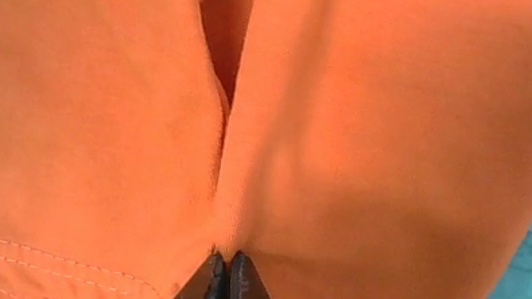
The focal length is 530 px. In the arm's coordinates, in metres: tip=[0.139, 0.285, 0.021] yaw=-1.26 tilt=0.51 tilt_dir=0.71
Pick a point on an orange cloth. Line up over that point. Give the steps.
Orange cloth: at (77, 89)
Where the gripper would land: (233, 261)
Error right in the image ≈ -0.044 m
Error up in the image ≈ 0.048 m
Image right, in the arm's axes = (cos(yaw), sin(yaw)) = (cos(-1.26), sin(-1.26)) = (0.306, -0.952)
Image up, in the arm's axes = (-sin(yaw), cos(yaw)) = (0.952, 0.306)
Move = error right · image right + error up · image up = -0.044 · (0.306, -0.952) + 0.048 · (0.952, 0.306) = (0.032, 0.057) m
New position = tip + move = (0.139, 0.285) + (0.032, 0.057) = (0.171, 0.342) m
Length of the move = √(0.032² + 0.057²) = 0.065 m
Already lined up (within 0.02 m)? 0.065 ≥ 0.02, so no
